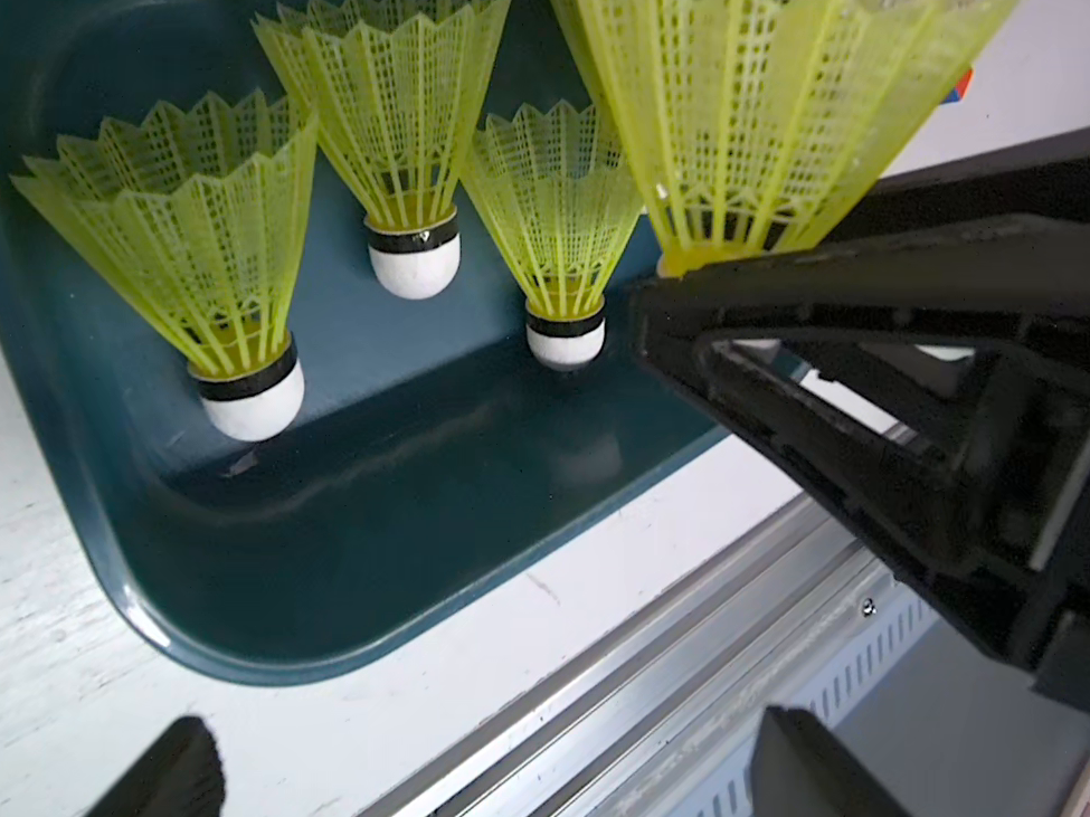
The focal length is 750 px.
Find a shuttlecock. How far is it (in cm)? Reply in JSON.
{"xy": [179, 199], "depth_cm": 14.4}
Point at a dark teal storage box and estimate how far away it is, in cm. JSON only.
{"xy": [276, 558], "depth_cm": 19.5}
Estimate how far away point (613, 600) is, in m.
0.304
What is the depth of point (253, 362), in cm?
18.3
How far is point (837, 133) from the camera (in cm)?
13.6
